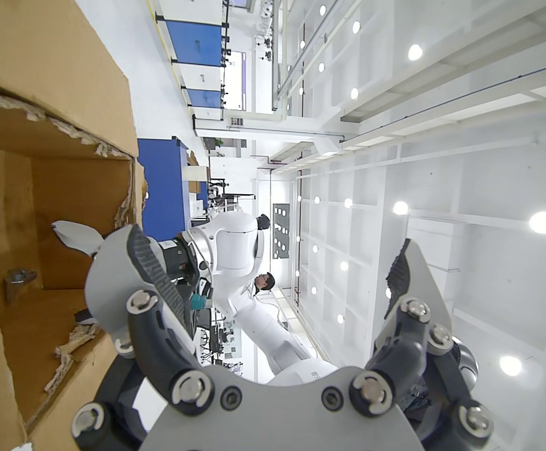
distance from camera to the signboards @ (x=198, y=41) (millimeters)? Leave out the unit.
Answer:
3852
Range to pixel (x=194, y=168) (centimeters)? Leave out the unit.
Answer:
121.1
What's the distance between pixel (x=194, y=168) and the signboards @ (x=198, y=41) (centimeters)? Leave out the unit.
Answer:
385.8
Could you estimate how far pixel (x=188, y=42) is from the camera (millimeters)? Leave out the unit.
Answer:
3844
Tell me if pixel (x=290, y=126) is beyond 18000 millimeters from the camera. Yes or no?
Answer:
no
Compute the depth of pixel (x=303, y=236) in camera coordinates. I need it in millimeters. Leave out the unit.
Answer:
10057
